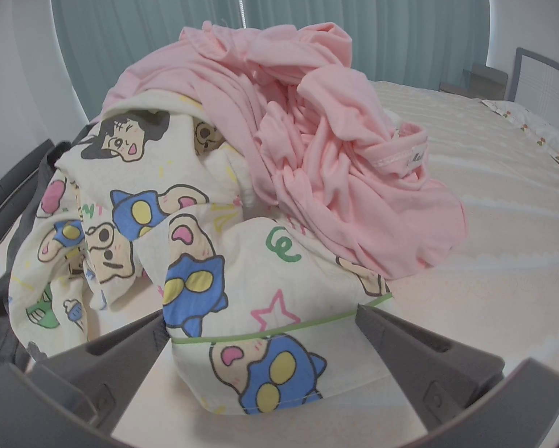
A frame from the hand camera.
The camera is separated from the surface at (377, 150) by 3.0 inches.
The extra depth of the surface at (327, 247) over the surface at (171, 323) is 1.1 inches.
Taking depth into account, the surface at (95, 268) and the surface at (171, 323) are 2.6 inches apart.
